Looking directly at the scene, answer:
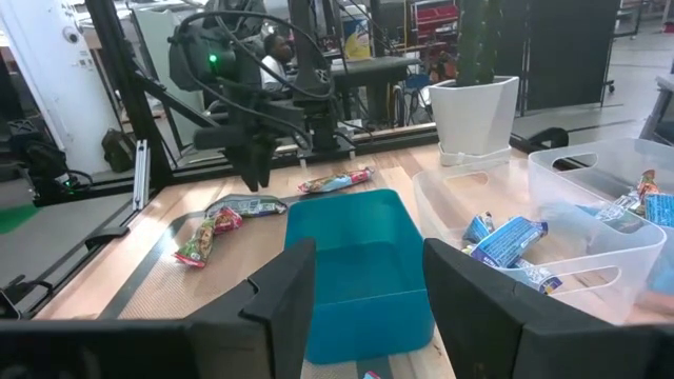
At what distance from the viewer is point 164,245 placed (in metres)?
0.501

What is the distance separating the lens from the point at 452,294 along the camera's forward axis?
0.277 ft

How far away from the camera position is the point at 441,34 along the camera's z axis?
130.69 inches

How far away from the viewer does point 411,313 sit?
0.249 metres

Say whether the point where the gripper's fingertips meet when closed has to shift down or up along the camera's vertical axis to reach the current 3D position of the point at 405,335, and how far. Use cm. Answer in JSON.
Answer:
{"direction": "down", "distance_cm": 9.1}

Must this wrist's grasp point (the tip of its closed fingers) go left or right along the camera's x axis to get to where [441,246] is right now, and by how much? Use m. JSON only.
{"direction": "right", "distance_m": 0.019}

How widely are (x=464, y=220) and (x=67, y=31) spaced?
380.0 centimetres

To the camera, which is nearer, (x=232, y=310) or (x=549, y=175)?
(x=232, y=310)

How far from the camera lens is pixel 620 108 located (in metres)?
3.490

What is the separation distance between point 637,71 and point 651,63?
25.7 cm

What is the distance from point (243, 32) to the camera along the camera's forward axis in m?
0.449

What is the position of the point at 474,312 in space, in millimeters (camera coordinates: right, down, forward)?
(29, 26, 74)

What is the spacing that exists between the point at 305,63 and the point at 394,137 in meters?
0.273

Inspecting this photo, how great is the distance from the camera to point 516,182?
52.8 cm

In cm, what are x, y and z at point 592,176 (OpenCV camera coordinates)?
(32.6, -2.0, 43.5)

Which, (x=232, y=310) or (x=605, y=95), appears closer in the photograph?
(x=232, y=310)

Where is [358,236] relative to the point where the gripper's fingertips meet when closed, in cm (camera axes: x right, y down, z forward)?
(1.4, 3.7, 31.5)

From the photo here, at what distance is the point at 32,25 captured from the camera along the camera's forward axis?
106.53 inches

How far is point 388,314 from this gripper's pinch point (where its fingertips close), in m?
0.157

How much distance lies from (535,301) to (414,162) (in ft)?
2.014

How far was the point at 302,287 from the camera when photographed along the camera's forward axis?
0.082m

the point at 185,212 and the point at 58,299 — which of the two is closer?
the point at 58,299

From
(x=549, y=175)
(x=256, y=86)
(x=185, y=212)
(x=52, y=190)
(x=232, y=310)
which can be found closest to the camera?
(x=232, y=310)

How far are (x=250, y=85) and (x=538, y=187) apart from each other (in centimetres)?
38.3

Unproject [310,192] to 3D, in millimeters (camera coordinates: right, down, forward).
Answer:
(-50, 1, 591)

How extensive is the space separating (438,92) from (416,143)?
0.632 ft

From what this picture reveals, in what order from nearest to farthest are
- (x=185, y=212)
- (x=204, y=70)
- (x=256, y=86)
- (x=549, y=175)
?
(x=549, y=175), (x=204, y=70), (x=256, y=86), (x=185, y=212)
